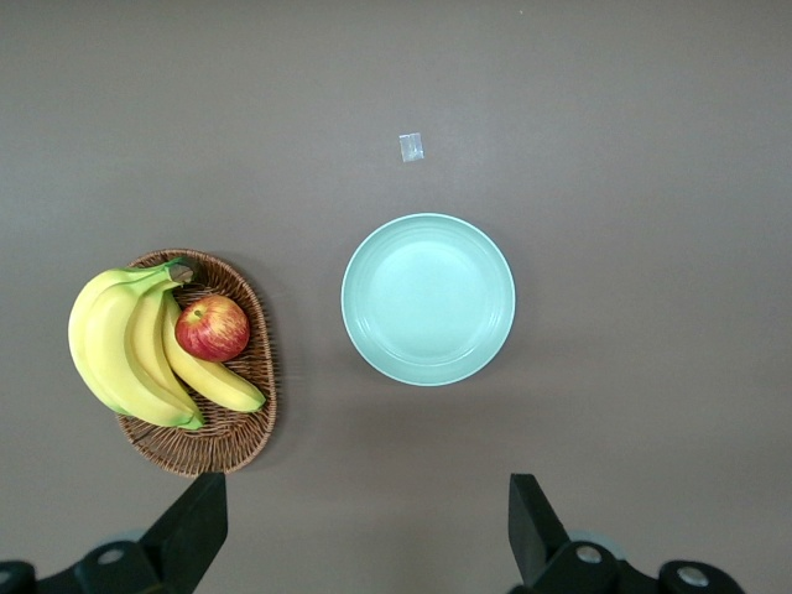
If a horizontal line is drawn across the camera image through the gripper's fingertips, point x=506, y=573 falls below it.
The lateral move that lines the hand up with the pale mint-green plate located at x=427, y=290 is 1.6 inches to the right.
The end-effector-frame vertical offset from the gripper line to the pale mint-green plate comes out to 1.6 inches up.
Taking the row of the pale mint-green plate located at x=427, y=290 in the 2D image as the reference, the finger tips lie below it.
